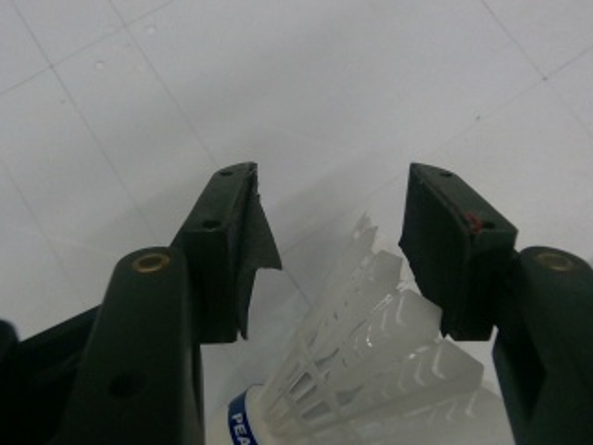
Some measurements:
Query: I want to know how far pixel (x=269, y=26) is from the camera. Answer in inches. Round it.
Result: I'd say 6 in.
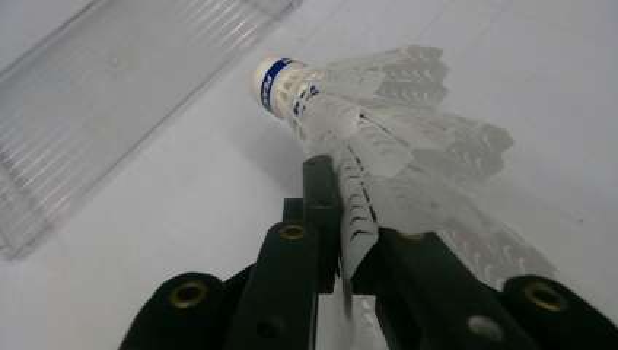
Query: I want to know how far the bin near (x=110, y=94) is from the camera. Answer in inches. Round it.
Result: I'd say 9 in.
